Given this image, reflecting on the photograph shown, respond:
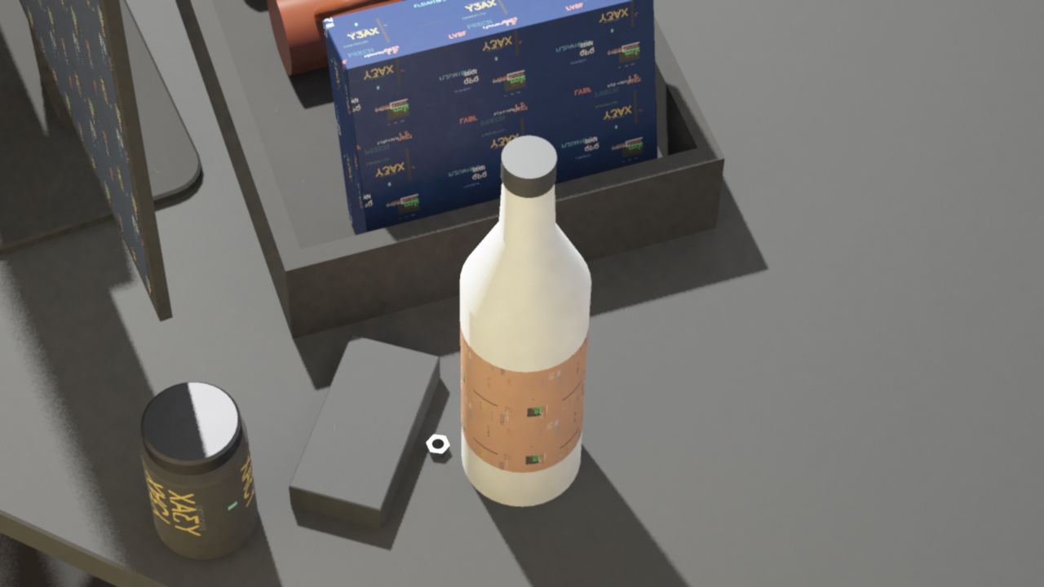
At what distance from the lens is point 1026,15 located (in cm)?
183.0

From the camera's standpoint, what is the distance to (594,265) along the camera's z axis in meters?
1.690

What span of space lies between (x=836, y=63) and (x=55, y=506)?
642 mm

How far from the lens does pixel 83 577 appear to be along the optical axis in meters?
2.380

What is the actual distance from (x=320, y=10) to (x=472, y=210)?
20.1cm

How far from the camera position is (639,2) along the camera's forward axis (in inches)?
62.73

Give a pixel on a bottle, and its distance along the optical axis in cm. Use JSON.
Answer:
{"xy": [524, 341], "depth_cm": 143.0}

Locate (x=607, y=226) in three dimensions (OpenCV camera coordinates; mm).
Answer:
(57, -45, 1667)

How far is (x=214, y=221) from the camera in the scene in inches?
67.22

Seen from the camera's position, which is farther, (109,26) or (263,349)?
(263,349)

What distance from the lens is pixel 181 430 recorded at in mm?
1473

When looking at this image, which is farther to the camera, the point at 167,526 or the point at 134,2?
the point at 134,2

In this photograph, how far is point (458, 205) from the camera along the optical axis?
65.02 inches

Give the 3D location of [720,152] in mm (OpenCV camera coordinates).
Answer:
(131, -93, 1652)

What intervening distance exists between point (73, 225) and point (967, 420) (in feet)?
2.002

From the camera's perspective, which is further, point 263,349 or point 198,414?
point 263,349

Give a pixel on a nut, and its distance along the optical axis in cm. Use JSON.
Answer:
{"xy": [438, 441], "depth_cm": 160.1}

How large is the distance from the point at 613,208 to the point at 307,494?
0.928 feet

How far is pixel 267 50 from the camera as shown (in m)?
1.796
